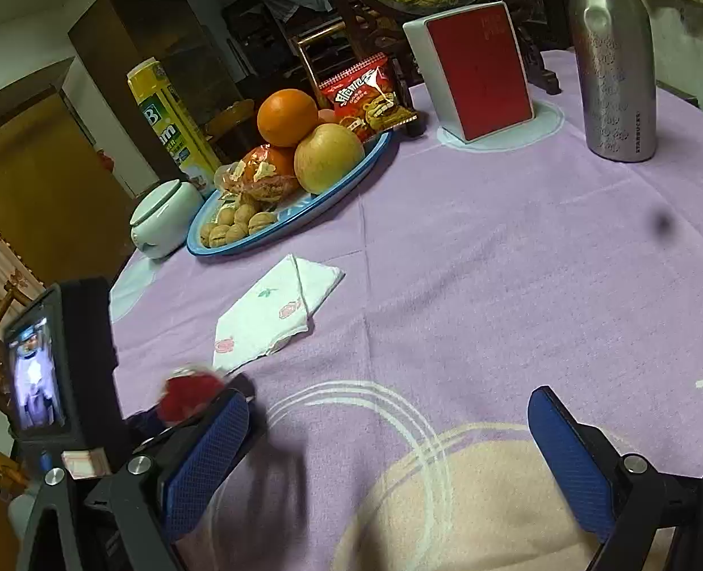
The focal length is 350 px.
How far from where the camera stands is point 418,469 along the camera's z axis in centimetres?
14.7

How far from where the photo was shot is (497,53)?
273 mm

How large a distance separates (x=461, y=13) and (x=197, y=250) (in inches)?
15.22

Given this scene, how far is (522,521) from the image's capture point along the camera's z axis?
10.8cm

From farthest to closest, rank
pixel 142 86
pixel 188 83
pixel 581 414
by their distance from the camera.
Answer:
pixel 188 83, pixel 142 86, pixel 581 414

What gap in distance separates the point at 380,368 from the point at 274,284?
0.447 ft

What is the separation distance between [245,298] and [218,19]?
17.202 ft

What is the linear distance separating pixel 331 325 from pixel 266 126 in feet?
0.82

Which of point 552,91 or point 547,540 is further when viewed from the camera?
point 552,91

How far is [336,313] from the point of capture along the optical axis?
0.24 metres

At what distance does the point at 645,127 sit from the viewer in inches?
7.40

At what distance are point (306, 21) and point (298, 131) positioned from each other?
482.3cm

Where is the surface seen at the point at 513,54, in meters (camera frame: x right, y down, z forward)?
(0.159, -0.242, 0.275)

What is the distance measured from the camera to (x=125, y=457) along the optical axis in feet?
0.33

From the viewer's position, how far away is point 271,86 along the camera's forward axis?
9.914 ft

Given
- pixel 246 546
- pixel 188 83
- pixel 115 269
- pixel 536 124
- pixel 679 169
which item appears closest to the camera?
pixel 246 546

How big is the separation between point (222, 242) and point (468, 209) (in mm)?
273

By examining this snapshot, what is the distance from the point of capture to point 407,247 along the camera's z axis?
260 mm

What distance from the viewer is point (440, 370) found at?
0.18 metres

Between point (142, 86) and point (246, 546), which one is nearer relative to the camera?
point (246, 546)

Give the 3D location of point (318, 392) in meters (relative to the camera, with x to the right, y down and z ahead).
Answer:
(-0.021, 0.064, 0.205)

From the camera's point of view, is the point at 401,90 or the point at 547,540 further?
the point at 401,90

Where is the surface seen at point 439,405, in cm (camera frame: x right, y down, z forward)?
(4.4, 6.1, 16.4)
